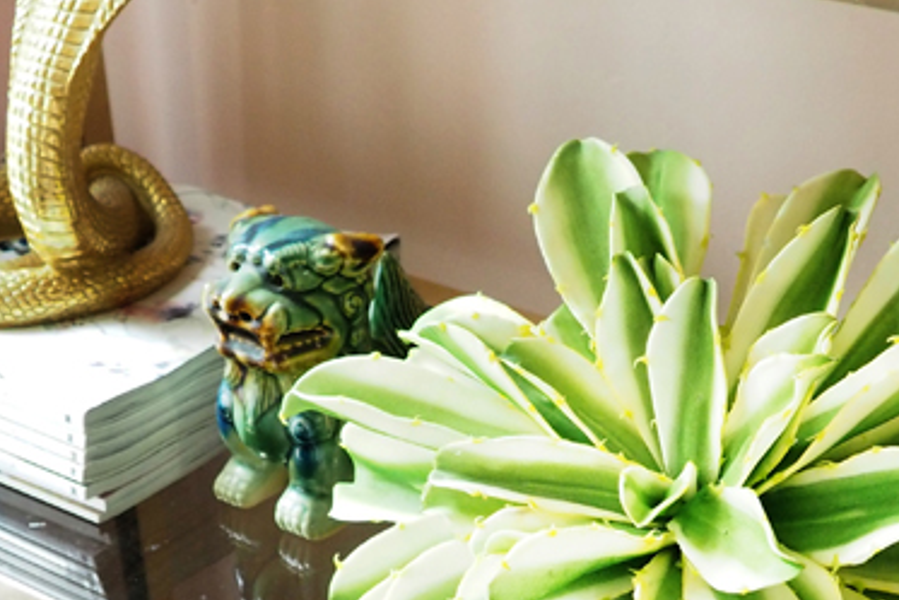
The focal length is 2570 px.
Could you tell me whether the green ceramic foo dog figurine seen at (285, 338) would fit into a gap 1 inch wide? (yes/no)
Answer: No
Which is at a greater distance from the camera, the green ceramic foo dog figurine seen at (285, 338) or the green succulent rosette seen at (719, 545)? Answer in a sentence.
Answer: The green ceramic foo dog figurine is the more distant one.
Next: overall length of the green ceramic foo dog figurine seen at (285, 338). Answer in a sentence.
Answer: It's about 6 inches long.
